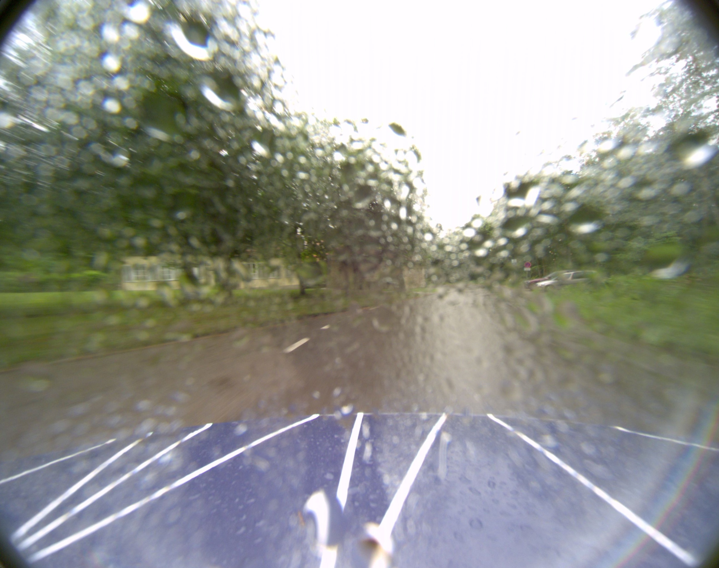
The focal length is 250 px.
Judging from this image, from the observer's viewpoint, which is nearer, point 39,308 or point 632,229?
point 39,308

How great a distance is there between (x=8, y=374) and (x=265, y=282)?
24.9 metres

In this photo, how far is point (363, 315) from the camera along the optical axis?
41.6ft

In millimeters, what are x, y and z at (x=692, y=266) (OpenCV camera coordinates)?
(30319, -1899, 23085)

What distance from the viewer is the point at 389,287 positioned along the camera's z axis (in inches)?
1458

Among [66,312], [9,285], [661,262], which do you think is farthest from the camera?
[661,262]

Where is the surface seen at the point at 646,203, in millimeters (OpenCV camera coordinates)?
(28545, -8302, 25249)

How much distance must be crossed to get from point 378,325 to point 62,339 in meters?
9.17

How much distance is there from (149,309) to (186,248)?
3.98m

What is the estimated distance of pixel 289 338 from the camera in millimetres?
8097

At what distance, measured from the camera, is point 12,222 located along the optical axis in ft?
35.3

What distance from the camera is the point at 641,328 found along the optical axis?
21.6 ft

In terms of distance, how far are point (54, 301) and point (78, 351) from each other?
1295cm

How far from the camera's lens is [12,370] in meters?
5.49

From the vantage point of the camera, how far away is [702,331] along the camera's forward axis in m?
5.33

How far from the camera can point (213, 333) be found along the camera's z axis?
8.76 meters

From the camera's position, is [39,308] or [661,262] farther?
[661,262]

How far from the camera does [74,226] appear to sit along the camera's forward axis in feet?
33.5

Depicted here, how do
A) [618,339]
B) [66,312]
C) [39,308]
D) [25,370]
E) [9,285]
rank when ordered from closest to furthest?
[25,370] → [618,339] → [66,312] → [39,308] → [9,285]

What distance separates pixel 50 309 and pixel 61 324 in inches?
277

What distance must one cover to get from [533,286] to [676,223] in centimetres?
1475

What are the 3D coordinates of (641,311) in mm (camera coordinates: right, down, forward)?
(9349, 803, 8419)
